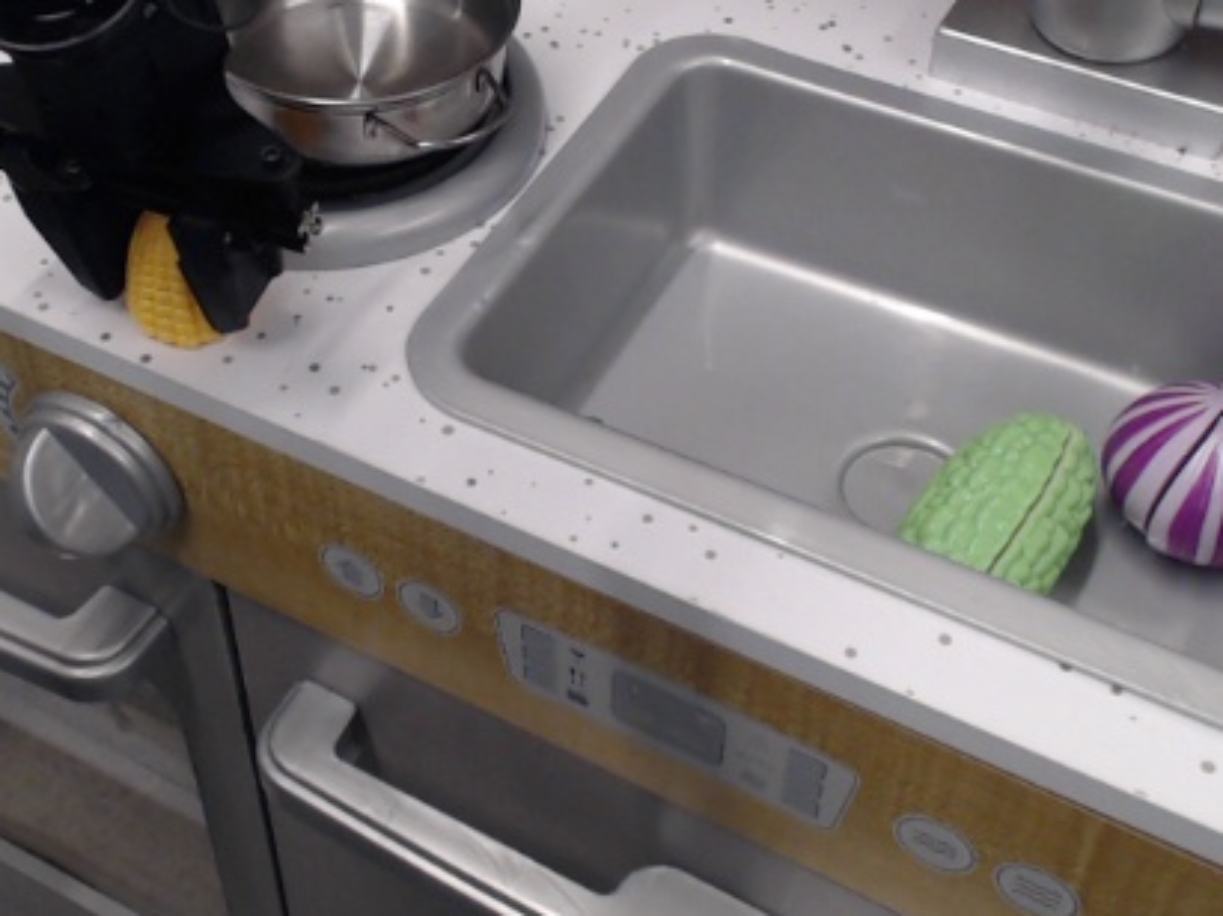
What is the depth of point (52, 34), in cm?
40.6
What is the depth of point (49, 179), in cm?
46.7
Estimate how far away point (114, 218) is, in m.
0.497
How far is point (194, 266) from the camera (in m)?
0.462
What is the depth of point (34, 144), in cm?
46.6
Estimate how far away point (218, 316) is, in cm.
48.1
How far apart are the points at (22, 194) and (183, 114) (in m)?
0.054
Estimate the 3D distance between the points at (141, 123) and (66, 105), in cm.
1.8
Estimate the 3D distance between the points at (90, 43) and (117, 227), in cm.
10.0
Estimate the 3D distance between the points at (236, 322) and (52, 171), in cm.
6.1
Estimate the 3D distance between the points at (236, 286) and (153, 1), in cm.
7.8
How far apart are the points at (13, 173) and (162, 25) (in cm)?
6.4
